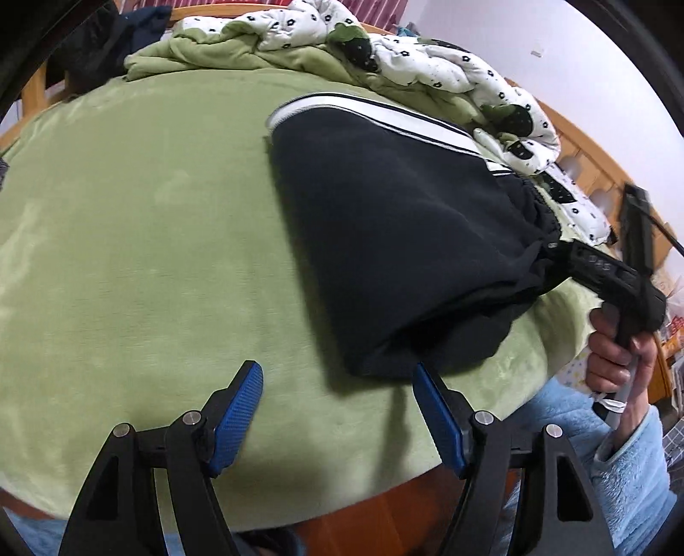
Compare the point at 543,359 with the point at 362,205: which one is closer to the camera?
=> point at 362,205
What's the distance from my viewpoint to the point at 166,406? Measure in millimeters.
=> 92
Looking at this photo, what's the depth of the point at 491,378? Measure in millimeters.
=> 159
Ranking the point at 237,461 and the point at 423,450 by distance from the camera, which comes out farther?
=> point at 423,450
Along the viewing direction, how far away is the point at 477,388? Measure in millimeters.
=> 150
